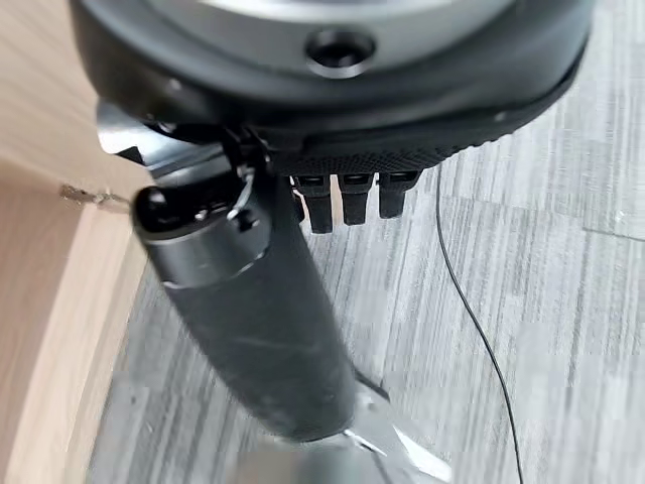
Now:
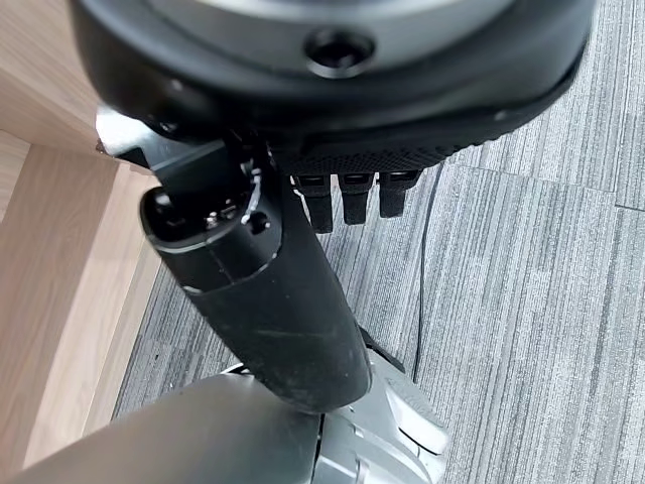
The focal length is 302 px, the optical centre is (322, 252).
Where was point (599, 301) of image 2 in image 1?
[570, 323]
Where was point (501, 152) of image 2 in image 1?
[473, 181]
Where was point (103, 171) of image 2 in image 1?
[68, 212]
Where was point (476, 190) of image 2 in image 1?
[451, 218]
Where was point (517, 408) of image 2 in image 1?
[498, 431]
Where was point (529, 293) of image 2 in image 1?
[505, 317]
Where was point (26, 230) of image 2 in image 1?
out of view
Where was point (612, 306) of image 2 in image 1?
[582, 327]
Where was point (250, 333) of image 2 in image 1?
on the gripper
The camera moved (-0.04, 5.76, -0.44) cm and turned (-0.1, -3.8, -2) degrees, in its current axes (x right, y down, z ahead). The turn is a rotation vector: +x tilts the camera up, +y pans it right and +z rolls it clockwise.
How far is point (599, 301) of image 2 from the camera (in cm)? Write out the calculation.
In image 1: (570, 323)
Lens distortion: small
With the camera's turn undone = (570, 323) rotated by (0.1, 3.8, 2) degrees = (603, 336)
Disparity in y = 336 - 301 = 35 px
Pixels from centre = 336 - 252 = 84 px
Depth = (focal length · move down - pixels from centre · move ahead) / disparity = (302 · 5.76 - 84 · (-0.44)) / 35 = (1739.52 - (-36.96)) / 35 = 1776.48 / 35 = 50.8 cm
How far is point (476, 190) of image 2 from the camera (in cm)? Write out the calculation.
In image 1: (451, 218)
Lens distortion: small
With the camera's turn undone = (451, 218) rotated by (0.1, 3.8, 2) degrees = (477, 221)
Disparity in y = 221 - 190 = 31 px
Pixels from centre = 221 - 252 = -31 px
Depth = (focal length · move down - pixels from centre · move ahead) / disparity = (302 · 5.76 - (-31) · (-0.44)) / 31 = (1739.52 - 13.64) / 31 = 1725.88 / 31 = 55.7 cm
